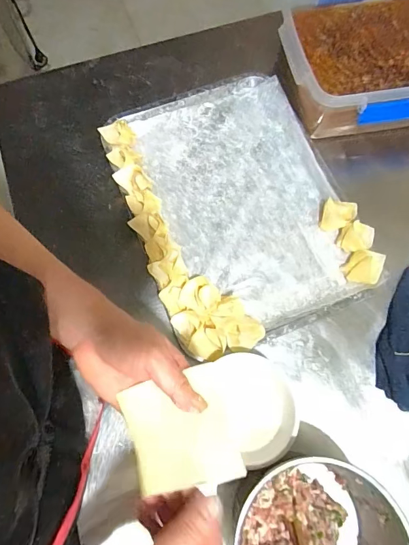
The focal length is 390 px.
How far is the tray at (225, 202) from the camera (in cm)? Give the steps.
Opposite edges: (154, 108), (256, 348)
True size ≈ 36.4 cm
Size in pixels = √((256 − 154)² + (348 − 108)²) = 261 px
Distance = focal length × true size ÷ size in pixels = 390 × 36.4 ÷ 261 = 54.4 cm
